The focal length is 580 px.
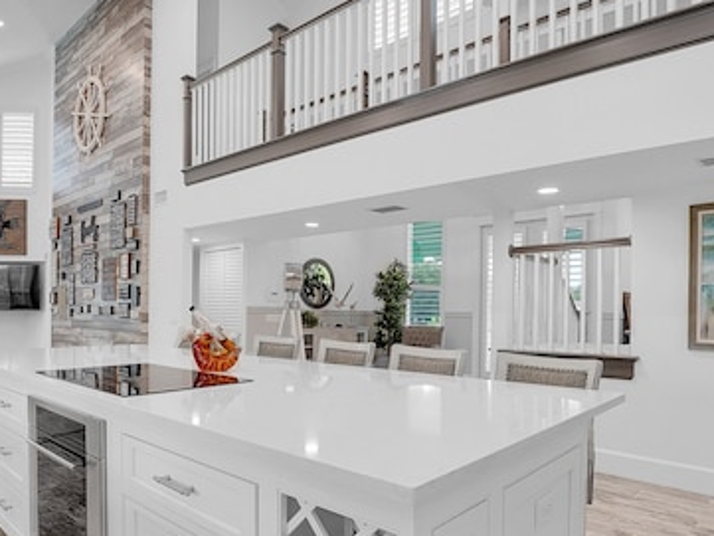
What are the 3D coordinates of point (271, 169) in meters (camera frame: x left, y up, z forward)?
(0.70, 0.79, 4.74)

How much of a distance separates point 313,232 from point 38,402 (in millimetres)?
4285

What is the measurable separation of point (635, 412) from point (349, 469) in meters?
3.68

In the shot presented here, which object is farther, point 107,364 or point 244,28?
point 244,28

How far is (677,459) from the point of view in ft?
12.6

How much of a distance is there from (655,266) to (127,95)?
214 inches

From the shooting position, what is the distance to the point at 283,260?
8.05 metres

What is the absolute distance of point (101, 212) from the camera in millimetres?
6709

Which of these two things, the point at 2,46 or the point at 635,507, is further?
the point at 2,46

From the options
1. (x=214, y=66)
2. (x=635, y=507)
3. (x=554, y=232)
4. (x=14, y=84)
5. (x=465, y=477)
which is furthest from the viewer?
(x=14, y=84)

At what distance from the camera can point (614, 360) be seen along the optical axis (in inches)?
164

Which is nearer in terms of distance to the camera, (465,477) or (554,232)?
(465,477)

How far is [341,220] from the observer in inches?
206

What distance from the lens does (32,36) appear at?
25.5ft

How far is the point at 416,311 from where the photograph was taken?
9873 millimetres

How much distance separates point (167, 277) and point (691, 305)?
4.48 meters

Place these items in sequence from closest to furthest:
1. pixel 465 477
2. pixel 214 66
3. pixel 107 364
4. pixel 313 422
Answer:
pixel 465 477
pixel 313 422
pixel 107 364
pixel 214 66

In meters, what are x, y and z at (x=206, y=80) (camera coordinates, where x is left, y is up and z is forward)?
(1.42, 1.74, 5.52)

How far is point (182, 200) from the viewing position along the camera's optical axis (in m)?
5.62

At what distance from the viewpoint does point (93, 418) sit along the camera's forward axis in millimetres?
1780

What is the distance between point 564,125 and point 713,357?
194cm

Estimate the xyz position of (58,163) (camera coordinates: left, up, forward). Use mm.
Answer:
(3987, 1375, 7695)

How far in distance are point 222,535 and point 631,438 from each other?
360 cm
